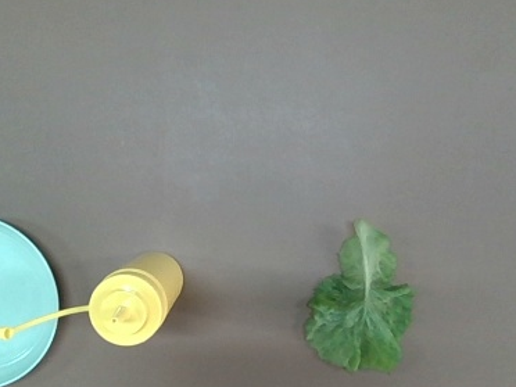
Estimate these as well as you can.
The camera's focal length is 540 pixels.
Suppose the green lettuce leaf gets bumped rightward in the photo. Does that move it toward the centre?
no
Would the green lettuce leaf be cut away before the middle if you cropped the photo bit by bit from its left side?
no
